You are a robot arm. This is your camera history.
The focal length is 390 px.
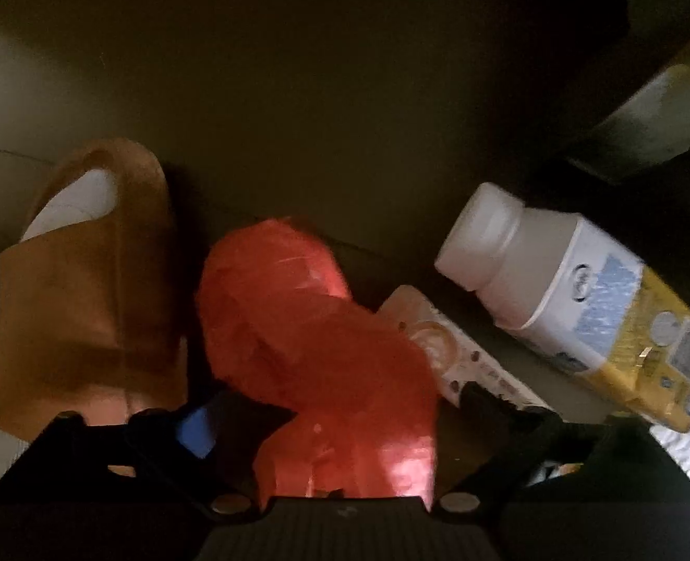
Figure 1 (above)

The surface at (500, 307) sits 12 cm from the camera.
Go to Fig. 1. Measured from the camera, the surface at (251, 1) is 17 cm away.
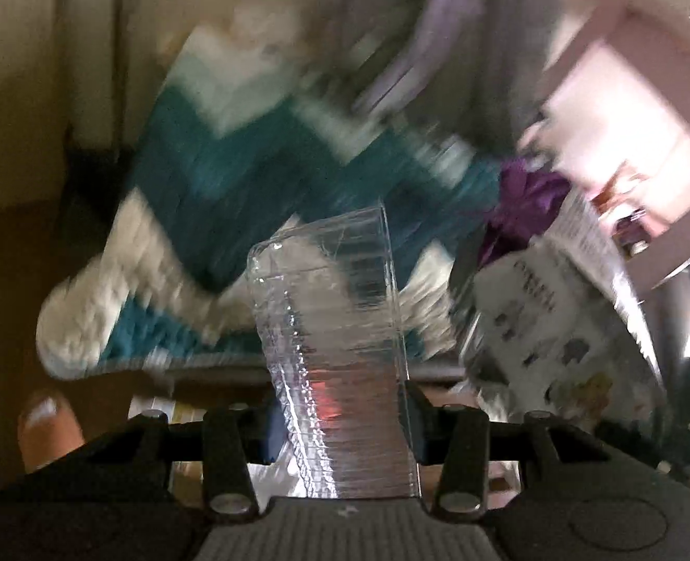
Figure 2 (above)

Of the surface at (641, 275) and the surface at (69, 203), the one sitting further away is the surface at (69, 203).
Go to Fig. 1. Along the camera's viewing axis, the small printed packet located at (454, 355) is 15 cm out.
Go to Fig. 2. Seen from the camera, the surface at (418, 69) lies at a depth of 45 cm.
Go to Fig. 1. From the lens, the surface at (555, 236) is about 11 cm away.
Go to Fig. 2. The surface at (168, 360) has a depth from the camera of 40 cm.
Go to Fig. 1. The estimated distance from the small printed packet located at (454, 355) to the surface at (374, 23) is 16 cm.
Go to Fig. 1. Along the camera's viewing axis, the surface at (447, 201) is 16 cm out.
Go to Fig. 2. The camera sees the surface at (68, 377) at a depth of 32 cm.
